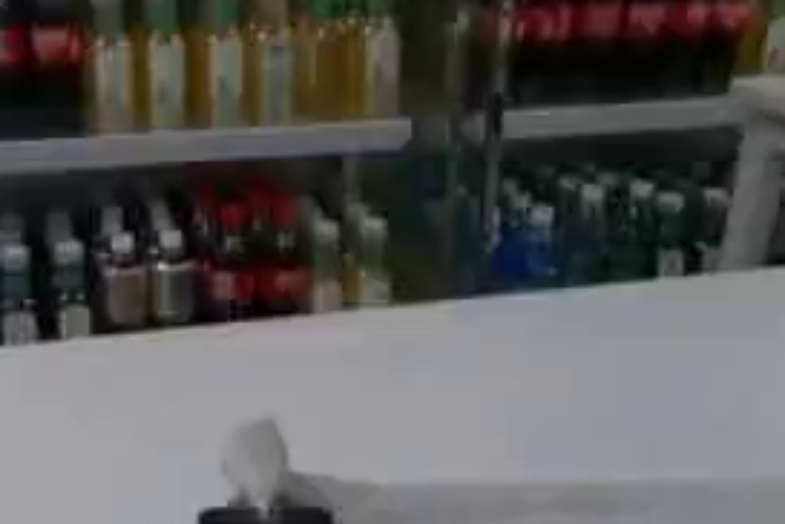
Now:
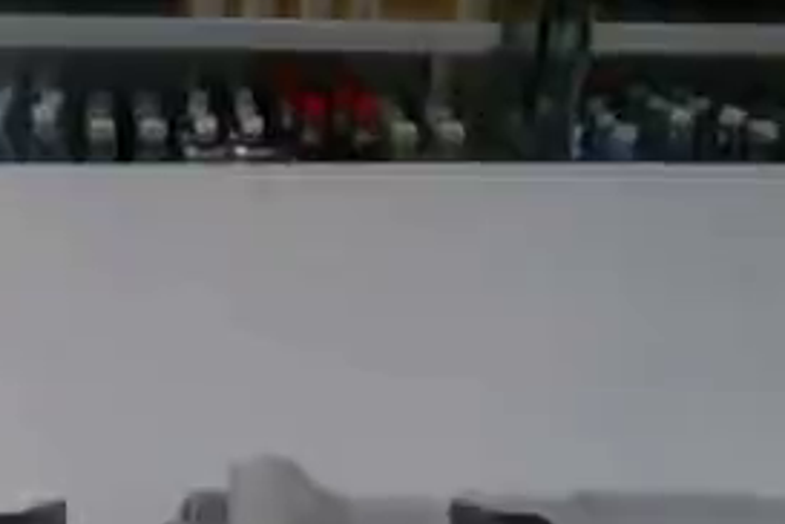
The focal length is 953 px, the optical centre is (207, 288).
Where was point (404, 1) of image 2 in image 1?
[313, 102]
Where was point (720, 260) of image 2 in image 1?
[726, 399]
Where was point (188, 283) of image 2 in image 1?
[155, 498]
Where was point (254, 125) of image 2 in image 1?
[172, 238]
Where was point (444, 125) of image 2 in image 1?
[365, 222]
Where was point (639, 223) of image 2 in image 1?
[629, 359]
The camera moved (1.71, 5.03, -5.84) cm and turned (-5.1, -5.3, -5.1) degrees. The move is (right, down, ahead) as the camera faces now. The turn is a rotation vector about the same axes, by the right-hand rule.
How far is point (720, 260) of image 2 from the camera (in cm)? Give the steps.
Match in image 1: (726, 399)
Lens distortion: small
Corrected for the turn = (726, 399) rotated by (5.1, 5.3, 5.1) degrees = (832, 369)
Parallax in x = 832 - 720 = 112 px
Pixels from centre = 832 - 207 = 625 px
Depth = (focal length × move right - pixels from centre × move ahead) / parallax = (953 × 1.71 - 625 × (-5.84)) / 112 = (1629.63 - (-3650)) / 112 = 5279.63 / 112 = 47.1 cm
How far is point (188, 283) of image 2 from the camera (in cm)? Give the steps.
Match in image 1: (155, 498)
Lens distortion: small
Corrected for the turn = (155, 498) rotated by (5.1, 5.3, 5.1) degrees = (229, 409)
Parallax in y = 409 - 283 = 126 px
Pixels from centre = 409 - 288 = 121 px
Depth = (focal length × move down - pixels from centre × move ahead) / parallax = (953 × 5.03 - 121 × (-5.84)) / 126 = (4793.59 - (-706.64)) / 126 = 5500.23 / 126 = 43.7 cm
